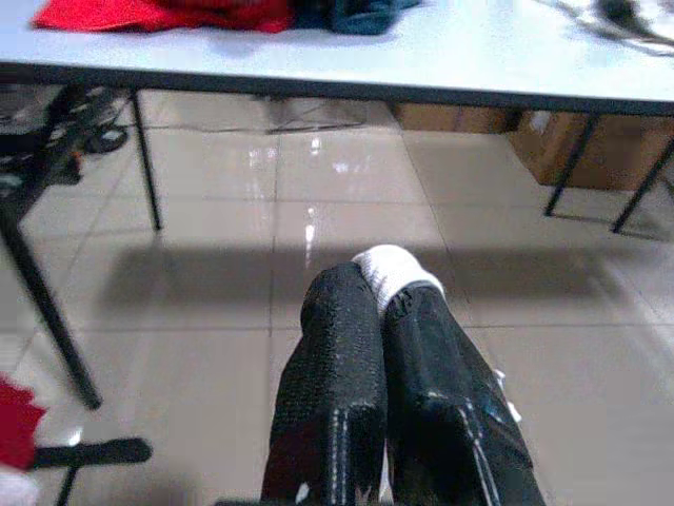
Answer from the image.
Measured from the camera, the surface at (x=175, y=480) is 78.9 centimeters away.
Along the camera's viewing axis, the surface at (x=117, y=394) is 88.2 centimeters out.
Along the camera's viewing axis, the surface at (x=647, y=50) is 64.0 centimeters out.
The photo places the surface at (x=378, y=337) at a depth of 6.9 centimeters.
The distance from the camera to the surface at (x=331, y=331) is 6.6 centimeters.
